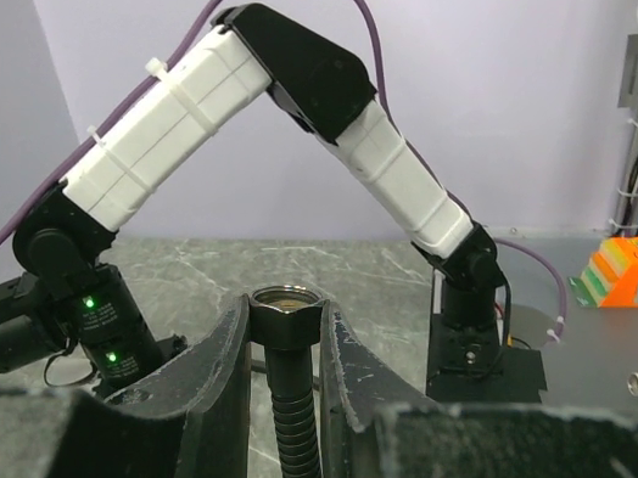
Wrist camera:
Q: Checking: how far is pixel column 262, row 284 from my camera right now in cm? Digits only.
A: 77.1
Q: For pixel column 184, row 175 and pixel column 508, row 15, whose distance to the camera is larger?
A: pixel column 184, row 175
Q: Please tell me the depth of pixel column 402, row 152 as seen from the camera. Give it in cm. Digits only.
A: 45.2
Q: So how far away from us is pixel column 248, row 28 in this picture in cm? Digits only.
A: 34.9
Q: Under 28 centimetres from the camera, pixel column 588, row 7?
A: no
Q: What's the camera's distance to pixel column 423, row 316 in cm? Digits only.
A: 64.9
